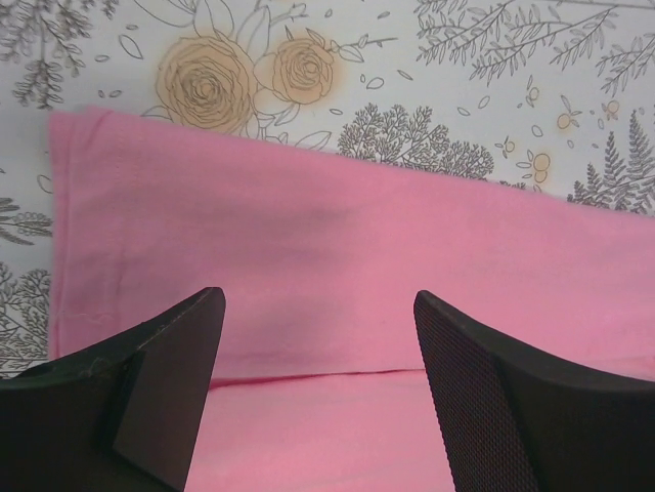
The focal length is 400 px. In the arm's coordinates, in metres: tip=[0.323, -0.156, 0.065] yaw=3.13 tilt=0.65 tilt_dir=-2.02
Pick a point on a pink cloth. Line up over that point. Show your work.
Pink cloth: at (321, 245)
Going straight down, the gripper lands at: (285, 259)
Offset right in the image ≈ 0.018 m
Offset up in the image ≈ 0.006 m
Image right, in the arm's axes = (cos(yaw), sin(yaw)) = (cos(3.13), sin(3.13)) = (-1.000, 0.012)
Image up, in the arm's axes = (-sin(yaw), cos(yaw)) = (-0.012, -1.000)
Move = offset right × image right + offset up × image up = 0.018 × (-1.000, 0.012) + 0.006 × (-0.012, -1.000) = (-0.018, -0.006) m
New position = tip + move = (0.323, -0.156) + (-0.018, -0.006) = (0.305, -0.162) m
Distance to move = √((-0.018)² + (-0.006)²) = 0.019 m
Lined up to begin with (within 0.02 m)? 0.019 < 0.02, so yes
